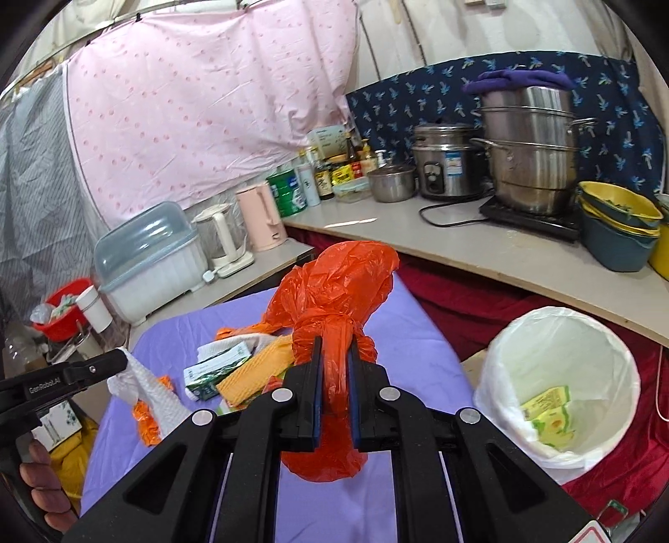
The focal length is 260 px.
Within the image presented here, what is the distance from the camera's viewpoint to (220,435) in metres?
0.062

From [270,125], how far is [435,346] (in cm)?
106.5

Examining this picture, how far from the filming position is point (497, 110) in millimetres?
399

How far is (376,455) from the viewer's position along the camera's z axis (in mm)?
239

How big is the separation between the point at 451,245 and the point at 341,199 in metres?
0.594

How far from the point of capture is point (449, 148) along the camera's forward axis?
66.1cm

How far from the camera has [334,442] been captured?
9.9 centimetres

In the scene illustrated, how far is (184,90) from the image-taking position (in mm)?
653

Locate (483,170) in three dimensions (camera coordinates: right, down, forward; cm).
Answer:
(49.1, -36.8, 70.8)

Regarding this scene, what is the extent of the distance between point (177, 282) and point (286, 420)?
82.0 cm

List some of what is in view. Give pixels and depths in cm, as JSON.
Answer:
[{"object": "white-lined round waste bin", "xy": [523, 334], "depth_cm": 30.4}, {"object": "crumpled red-orange plastic bag", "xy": [335, 293], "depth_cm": 13.3}]

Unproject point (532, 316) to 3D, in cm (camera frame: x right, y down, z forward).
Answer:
(28.8, 5.3, 29.8)

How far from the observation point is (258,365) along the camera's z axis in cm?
34.5

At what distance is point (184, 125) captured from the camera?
723 mm

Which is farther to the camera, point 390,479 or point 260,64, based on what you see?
point 260,64

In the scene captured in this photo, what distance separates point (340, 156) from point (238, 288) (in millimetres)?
824

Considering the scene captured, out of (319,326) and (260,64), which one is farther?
(260,64)

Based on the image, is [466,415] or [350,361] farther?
[350,361]
